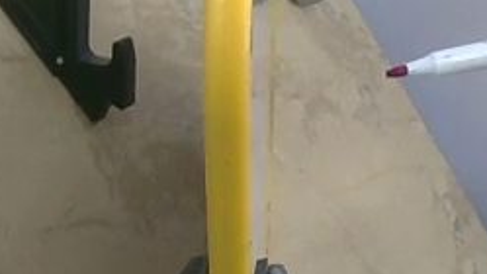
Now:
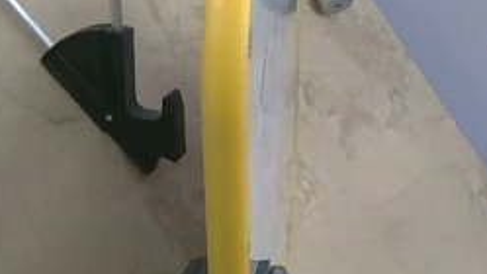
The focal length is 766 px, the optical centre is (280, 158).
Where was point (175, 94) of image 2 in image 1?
[126, 42]
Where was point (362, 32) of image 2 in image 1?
[337, 27]
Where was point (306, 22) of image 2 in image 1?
[279, 9]
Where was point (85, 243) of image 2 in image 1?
[20, 176]
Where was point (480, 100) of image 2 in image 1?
[452, 108]
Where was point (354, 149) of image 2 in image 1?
[317, 134]
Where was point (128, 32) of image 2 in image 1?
out of view
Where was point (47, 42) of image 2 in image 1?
out of view
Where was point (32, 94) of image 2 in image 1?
out of view
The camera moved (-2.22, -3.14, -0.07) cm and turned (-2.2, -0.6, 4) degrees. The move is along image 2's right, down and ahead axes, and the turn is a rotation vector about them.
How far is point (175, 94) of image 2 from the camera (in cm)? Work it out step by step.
In image 1: (126, 42)
Lens distortion: small
Corrected for the turn = (126, 42) rotated by (2.2, 0.6, -4) degrees = (125, 23)
Disparity in y = 23 - 94 = -71 px
Pixels from centre = 23 - 158 = -135 px
Depth = (focal length · move down - pixels from centre · move ahead) / disparity = (766 · (-3.14) - (-135) · (-0.07)) / (-71) = (-2405.24 - 9.45) / (-71) = -2414.69 / (-71) = 34.0 cm
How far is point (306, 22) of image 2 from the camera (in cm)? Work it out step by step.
In image 1: (279, 9)
Lens distortion: small
Corrected for the turn = (279, 9) rotated by (2.2, 0.6, -4) degrees = (276, -22)
Disparity in y = -22 - 22 = -44 px
Pixels from centre = -22 - 158 = -180 px
Depth = (focal length · move down - pixels from centre · move ahead) / disparity = (766 · (-3.14) - (-180) · (-0.07)) / (-44) = (-2405.24 - 12.6) / (-44) = -2417.84 / (-44) = 55.0 cm
